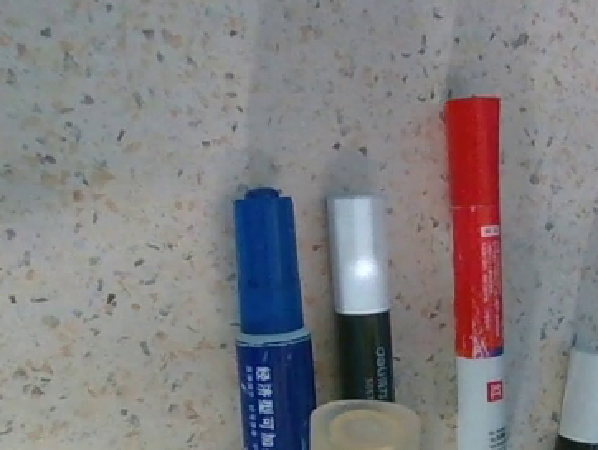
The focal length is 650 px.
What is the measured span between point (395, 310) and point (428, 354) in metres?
0.02

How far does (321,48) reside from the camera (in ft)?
0.58

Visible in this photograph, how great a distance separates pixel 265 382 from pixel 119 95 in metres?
0.07

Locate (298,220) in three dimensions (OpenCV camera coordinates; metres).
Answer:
(0.000, -0.001, 0.174)

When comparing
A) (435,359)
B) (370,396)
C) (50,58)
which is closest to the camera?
(50,58)

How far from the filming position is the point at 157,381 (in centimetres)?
15.8

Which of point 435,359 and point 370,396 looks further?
point 435,359

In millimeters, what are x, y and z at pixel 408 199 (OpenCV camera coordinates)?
(32, -7, 188)

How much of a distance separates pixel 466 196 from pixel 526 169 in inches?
1.45

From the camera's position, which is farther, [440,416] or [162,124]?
[440,416]

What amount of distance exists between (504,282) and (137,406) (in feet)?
0.39

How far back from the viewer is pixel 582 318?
0.22 metres

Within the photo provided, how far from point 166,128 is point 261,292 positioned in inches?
1.78

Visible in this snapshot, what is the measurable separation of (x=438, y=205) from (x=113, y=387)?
10.5cm

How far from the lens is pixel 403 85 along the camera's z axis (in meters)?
0.19

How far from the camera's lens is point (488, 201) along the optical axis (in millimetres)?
183

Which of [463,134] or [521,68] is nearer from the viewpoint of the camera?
[463,134]

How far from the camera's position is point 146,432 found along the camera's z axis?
15.7 cm

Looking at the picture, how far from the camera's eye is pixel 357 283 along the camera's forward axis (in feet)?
0.55

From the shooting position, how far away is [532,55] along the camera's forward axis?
208 millimetres

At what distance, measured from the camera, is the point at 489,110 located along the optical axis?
18.1cm

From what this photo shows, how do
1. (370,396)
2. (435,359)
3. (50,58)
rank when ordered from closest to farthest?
1. (50,58)
2. (370,396)
3. (435,359)

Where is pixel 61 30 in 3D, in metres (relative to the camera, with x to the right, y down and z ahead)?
(-0.051, -0.042, 0.148)
